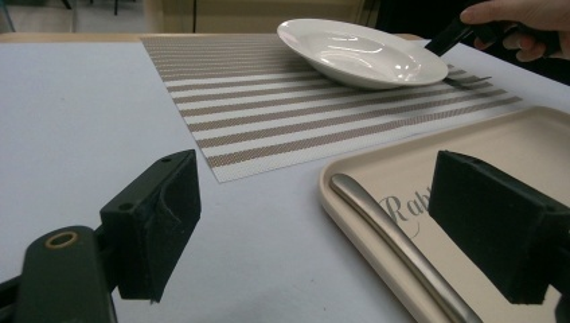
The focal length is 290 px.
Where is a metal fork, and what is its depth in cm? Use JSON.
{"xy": [465, 80], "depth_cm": 44.2}
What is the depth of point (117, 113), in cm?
23.2
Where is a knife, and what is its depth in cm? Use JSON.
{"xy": [405, 248], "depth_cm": 16.1}
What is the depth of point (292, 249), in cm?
15.9
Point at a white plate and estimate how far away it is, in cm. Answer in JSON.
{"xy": [363, 50], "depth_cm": 42.6}
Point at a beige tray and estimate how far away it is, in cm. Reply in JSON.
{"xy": [511, 135], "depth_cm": 31.1}
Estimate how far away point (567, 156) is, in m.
0.29
